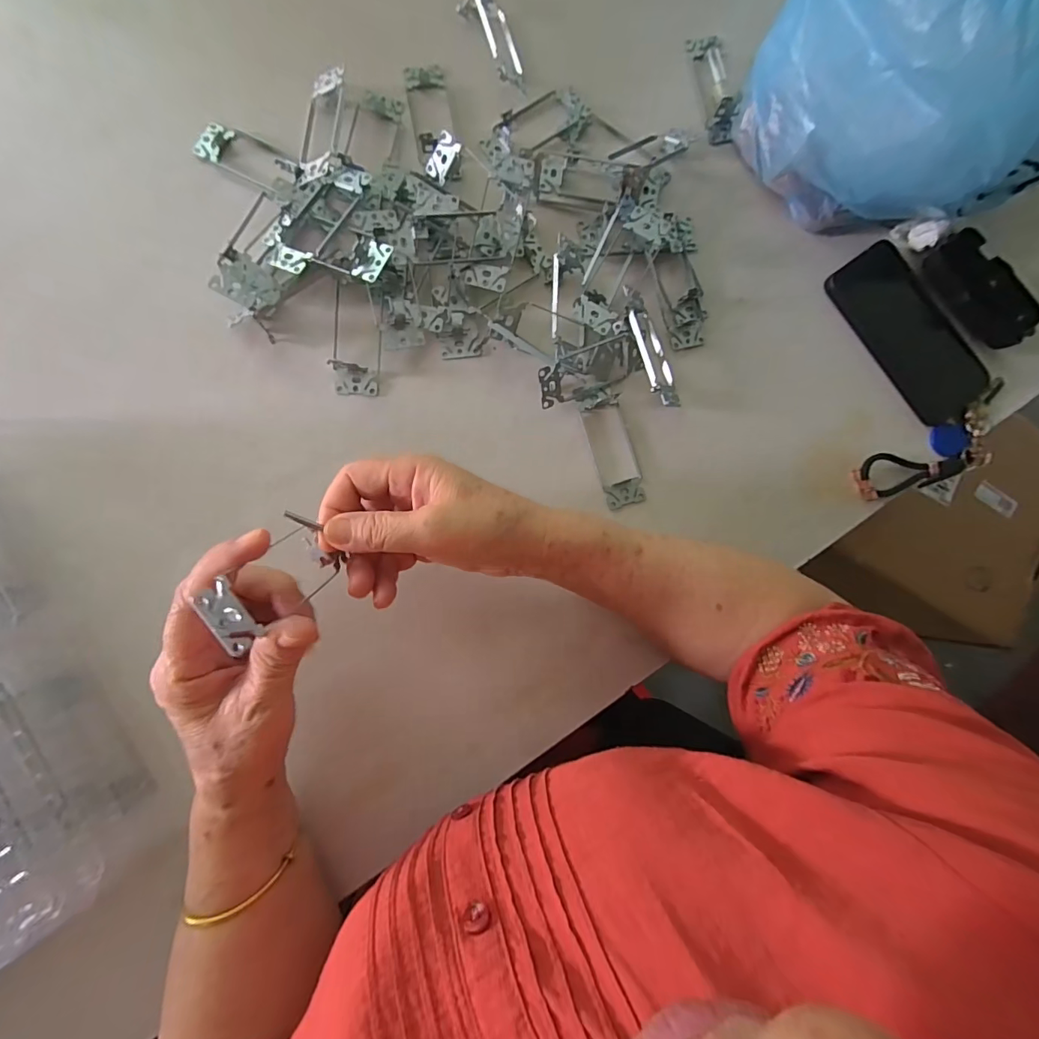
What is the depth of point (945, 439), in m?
0.41
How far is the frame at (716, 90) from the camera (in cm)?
41.9
